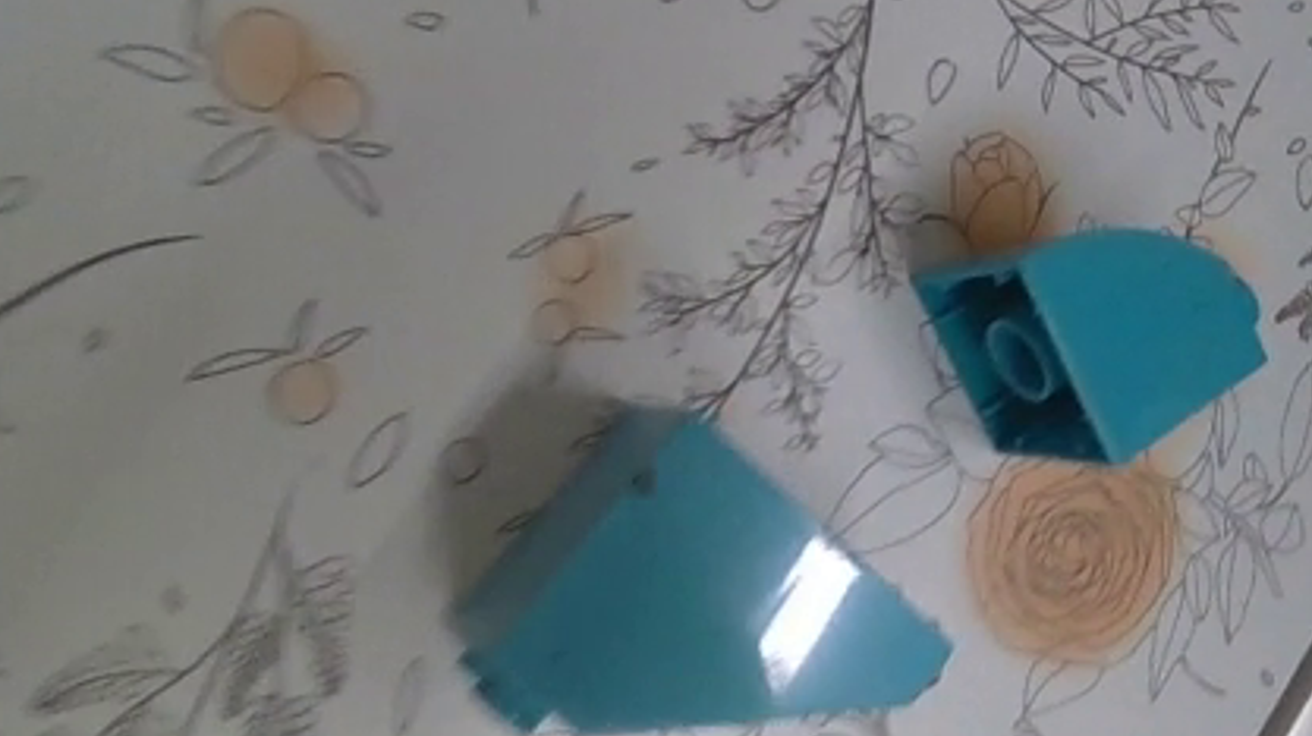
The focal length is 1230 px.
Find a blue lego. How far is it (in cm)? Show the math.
Location: (668, 596)
Opposite edges: (616, 732), (807, 515)
Size in the image = √((807 - 616)² + (732 - 515)²) = 289 px
Physical size ≈ 3.5 cm
Depth = focal length × physical size / size in the image = 1230 × 3.5 / 289 = 14.9 cm
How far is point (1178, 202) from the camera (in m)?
0.199
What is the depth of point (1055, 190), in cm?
19.2
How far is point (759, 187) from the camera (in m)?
0.178
